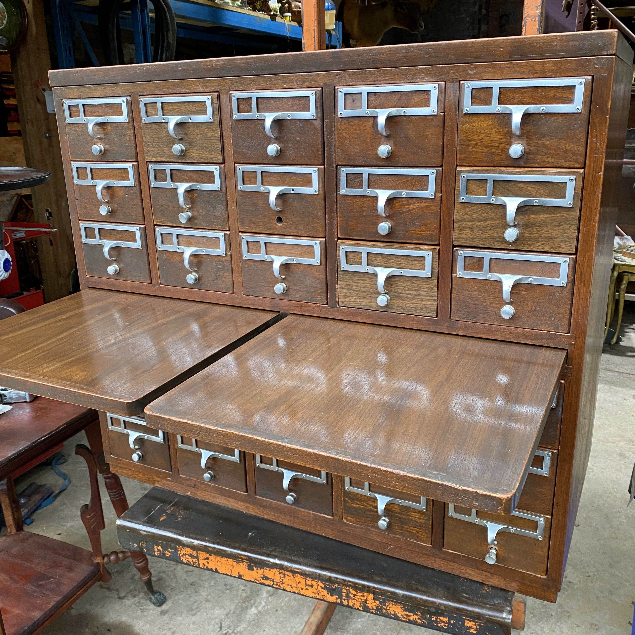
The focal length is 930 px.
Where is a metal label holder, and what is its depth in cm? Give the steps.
Location: (528, 108)
Opposite edges: (463, 100), (583, 95)
Size in the image = √((583 - 463)² + (100 - 95)²) = 120 px
Physical size ≈ 12.0 cm
Depth = focal length · physical size / size in the image = 930 · 12.0 / 120 = 93.0 cm
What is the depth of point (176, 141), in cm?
112.7
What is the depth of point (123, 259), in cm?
124.0
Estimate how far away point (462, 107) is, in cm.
95.7
